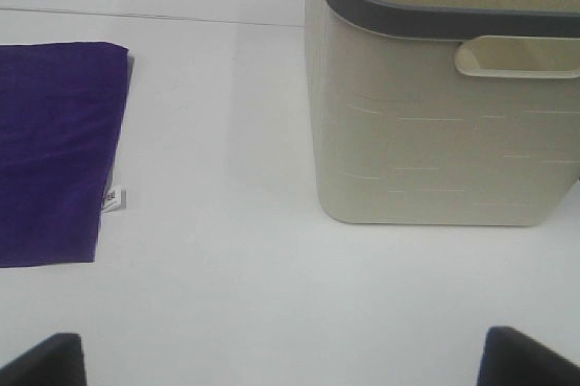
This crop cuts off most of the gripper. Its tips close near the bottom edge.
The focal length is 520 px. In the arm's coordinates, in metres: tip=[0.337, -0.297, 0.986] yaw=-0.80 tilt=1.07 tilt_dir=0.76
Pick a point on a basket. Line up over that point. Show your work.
Basket: pixel (445, 126)
Where the gripper would land: below the picture
Gap right in the picture ≈ 0.122 m
Gap up in the picture ≈ 0.233 m
Picture right, in the arm's axes = (cos(yaw), sin(yaw)) = (cos(-0.80), sin(-0.80)) = (0.697, -0.717)
Picture up, in the arm's axes = (-sin(yaw), cos(yaw)) = (0.717, 0.697)
Move = gap right × picture right + gap up × picture up = 0.122 × (0.697, -0.717) + 0.233 × (0.717, 0.697) = (0.252, 0.075) m
New position = tip + move = (0.337, -0.297) + (0.252, 0.075) = (0.589, -0.222) m
Length of the move = √(0.252² + 0.075²) = 0.263 m
Lined up before the move (within 0.02 m)? 0.263 ≥ 0.02, so no
